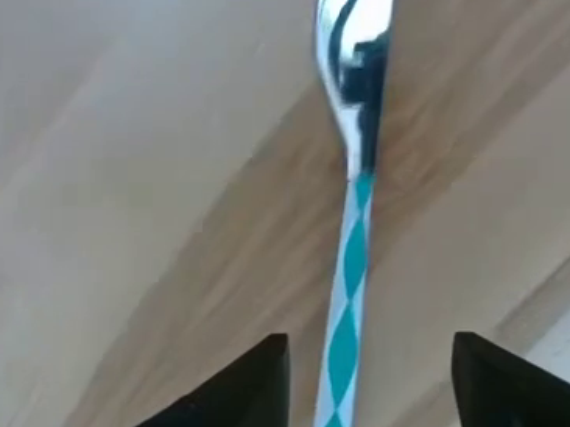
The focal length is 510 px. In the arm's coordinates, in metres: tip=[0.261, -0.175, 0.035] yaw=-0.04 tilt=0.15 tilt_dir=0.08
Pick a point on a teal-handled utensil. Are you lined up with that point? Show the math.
Teal-handled utensil: pixel (360, 47)
Where the gripper would land: (341, 280)
Error right in the image ~ 0.004 m
Error up in the image ~ 0.065 m
Image right, in the arm's axes = (cos(yaw), sin(yaw)) = (cos(-0.04), sin(-0.04)) = (0.999, -0.040)
Image up, in the arm's axes = (-sin(yaw), cos(yaw)) = (0.040, 0.999)
Move = error right * image right + error up * image up = 0.004 * (0.999, -0.040) + 0.065 * (0.040, 0.999) = (0.007, 0.065) m
Goal = tip + move = (0.261, -0.175) + (0.007, 0.065) = (0.268, -0.110) m
Distance to move = sqrt(0.007**2 + 0.065**2) = 0.065 m
Lined up (within 0.02 m)? 0.065 >= 0.02, so no
